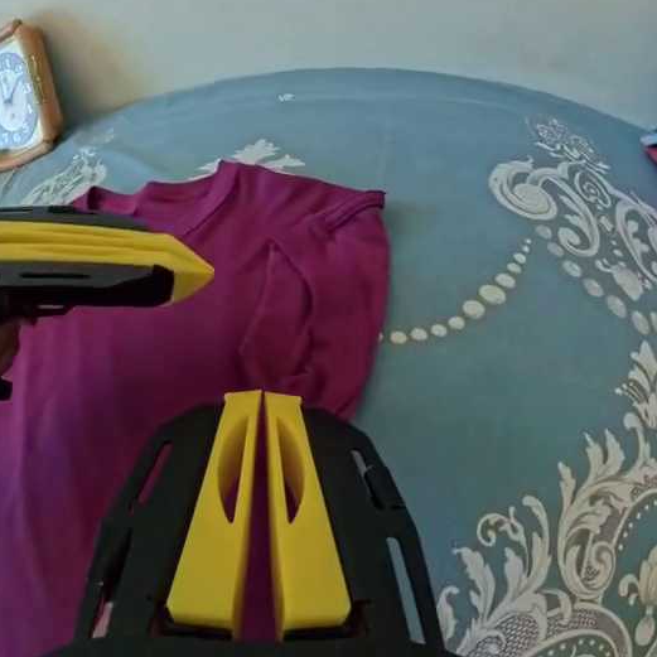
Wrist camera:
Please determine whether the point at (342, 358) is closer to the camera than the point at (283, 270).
Yes.

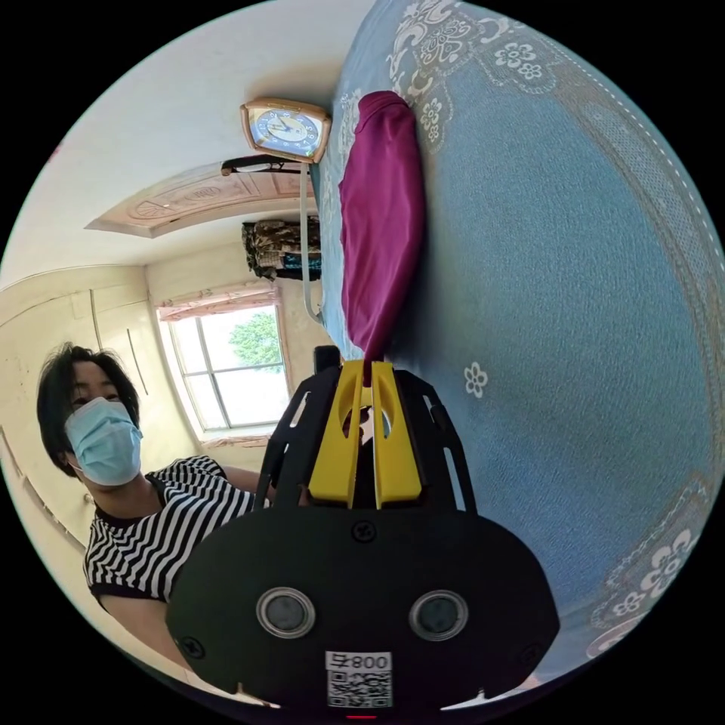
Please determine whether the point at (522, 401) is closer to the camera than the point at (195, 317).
Yes.

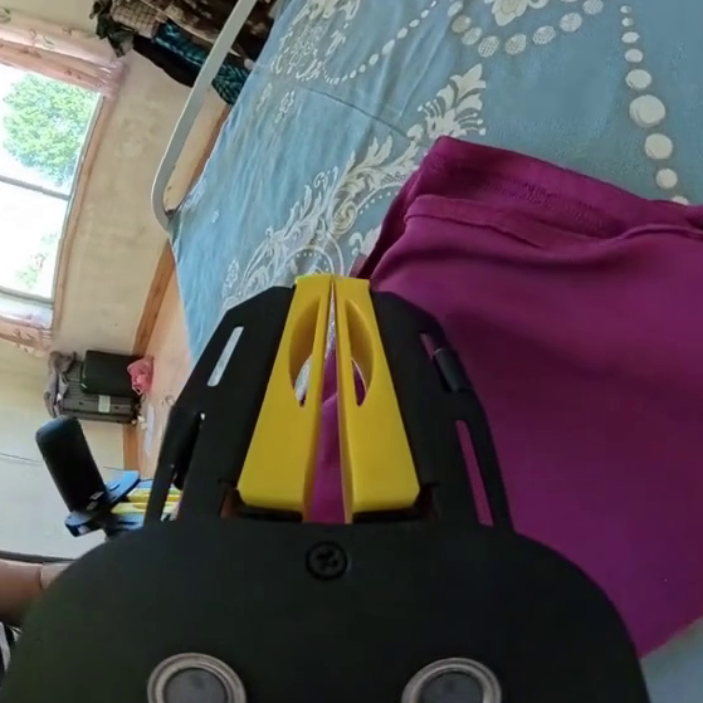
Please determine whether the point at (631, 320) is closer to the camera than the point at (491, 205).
Yes.

